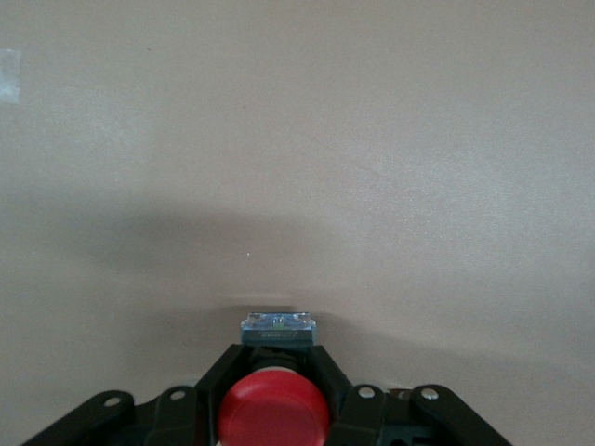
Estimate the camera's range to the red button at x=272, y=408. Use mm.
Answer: Close to 116 mm.
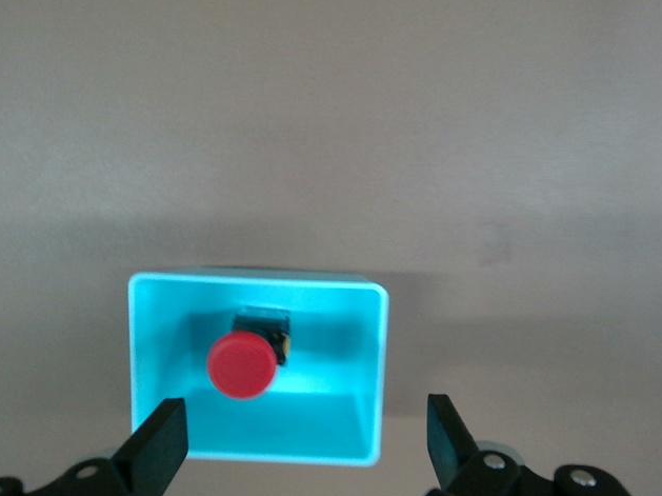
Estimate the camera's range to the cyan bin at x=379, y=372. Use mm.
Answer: Close to 230 mm.
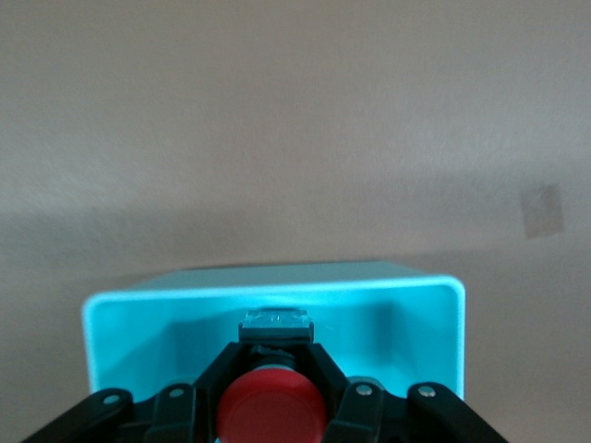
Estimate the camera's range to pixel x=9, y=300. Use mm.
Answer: Close to 200 mm.
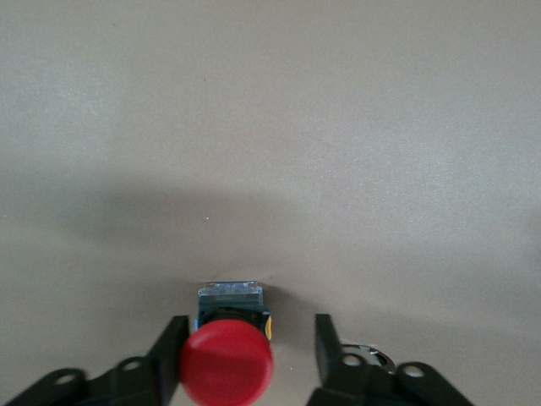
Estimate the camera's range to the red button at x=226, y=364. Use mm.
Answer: Close to 139 mm.
